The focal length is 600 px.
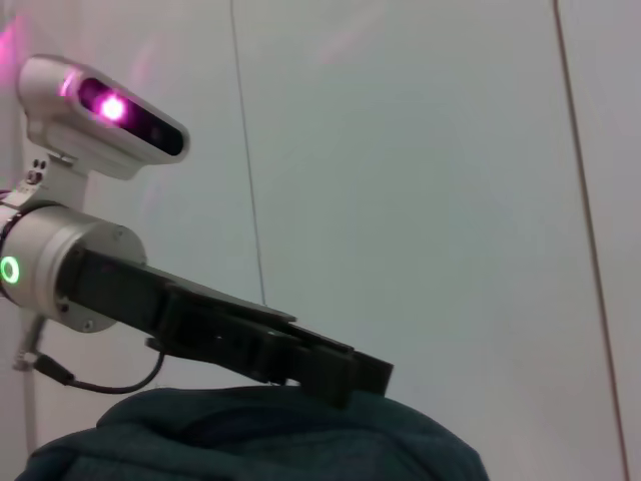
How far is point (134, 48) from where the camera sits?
0.910 meters

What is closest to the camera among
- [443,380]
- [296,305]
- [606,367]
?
[606,367]

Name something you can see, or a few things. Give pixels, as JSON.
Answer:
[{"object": "bag", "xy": [251, 441]}, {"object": "pink light", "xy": [111, 109]}]

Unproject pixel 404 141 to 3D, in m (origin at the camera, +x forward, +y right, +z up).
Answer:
(0.588, 0.075, 0.098)

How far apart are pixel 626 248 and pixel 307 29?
1.326 feet

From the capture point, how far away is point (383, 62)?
603 mm

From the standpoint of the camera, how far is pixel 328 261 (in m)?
0.656

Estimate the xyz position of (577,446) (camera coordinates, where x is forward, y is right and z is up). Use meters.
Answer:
(0.480, 0.196, -0.160)

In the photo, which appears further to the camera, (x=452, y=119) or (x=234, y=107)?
(x=234, y=107)

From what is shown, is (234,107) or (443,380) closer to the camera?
(443,380)

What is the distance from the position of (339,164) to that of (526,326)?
10.06 inches

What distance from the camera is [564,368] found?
487 millimetres

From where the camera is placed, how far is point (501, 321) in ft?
1.712

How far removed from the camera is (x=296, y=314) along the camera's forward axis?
68.8cm

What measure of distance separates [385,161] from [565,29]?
0.198m

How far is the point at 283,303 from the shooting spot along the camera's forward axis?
27.61 inches

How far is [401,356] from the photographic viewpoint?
1.943 ft

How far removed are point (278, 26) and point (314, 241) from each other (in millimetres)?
253
